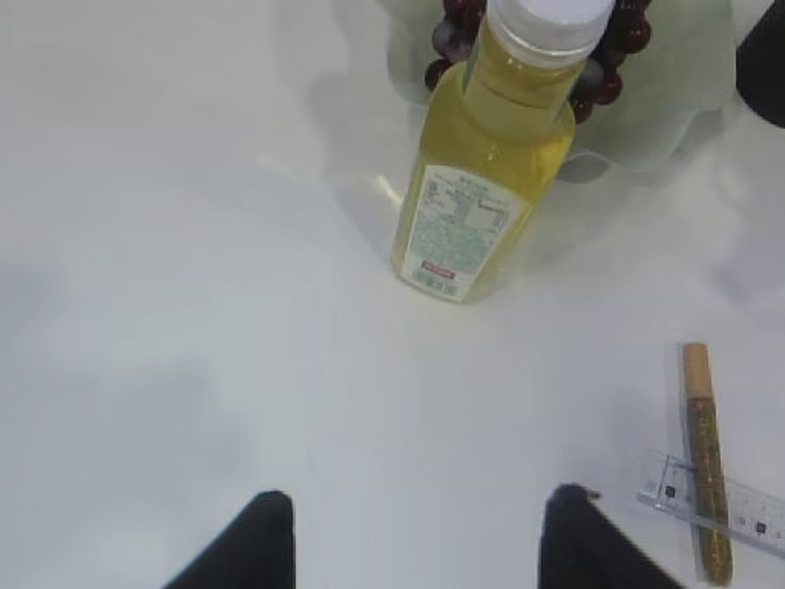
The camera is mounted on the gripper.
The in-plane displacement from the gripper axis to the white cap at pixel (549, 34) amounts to 4 cm right and 8 cm up.
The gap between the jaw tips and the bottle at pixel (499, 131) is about 21 cm.
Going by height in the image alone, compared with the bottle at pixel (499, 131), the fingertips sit lower.
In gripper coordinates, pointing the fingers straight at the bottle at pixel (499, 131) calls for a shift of 3 cm right and 4 cm up.
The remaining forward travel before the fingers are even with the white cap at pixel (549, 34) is 17 cm.
